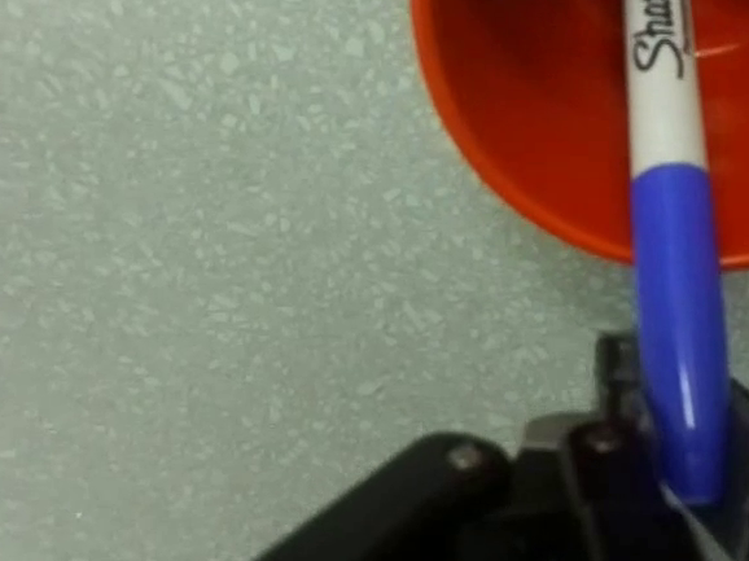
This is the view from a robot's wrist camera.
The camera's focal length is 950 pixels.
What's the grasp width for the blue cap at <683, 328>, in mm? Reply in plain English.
The span of the blue cap at <683, 328> from edge to edge is 14 mm.
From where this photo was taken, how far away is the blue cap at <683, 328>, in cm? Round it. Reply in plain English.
The blue cap at <683, 328> lies at roughly 15 cm from the camera.
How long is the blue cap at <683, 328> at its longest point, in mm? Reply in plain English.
Along its longest axis, the blue cap at <683, 328> measures 56 mm.
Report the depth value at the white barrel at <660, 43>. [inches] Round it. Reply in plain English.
The white barrel at <660, 43> sits 7 in from the camera.
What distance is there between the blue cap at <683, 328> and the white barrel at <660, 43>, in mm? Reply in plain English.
The segment joining the blue cap at <683, 328> and the white barrel at <660, 43> has a length of 53 mm.
